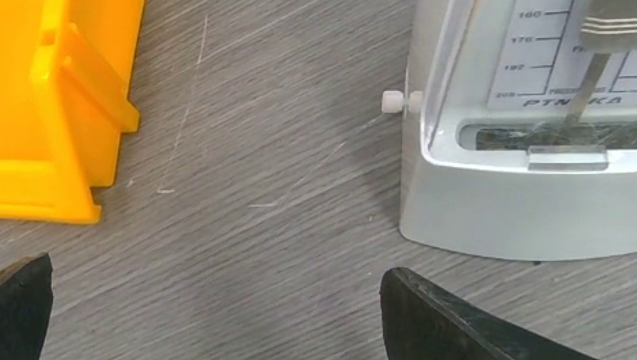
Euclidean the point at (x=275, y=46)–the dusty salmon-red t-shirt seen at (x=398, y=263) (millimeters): Can't see any dusty salmon-red t-shirt.
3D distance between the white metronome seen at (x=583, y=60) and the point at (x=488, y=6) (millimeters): 30
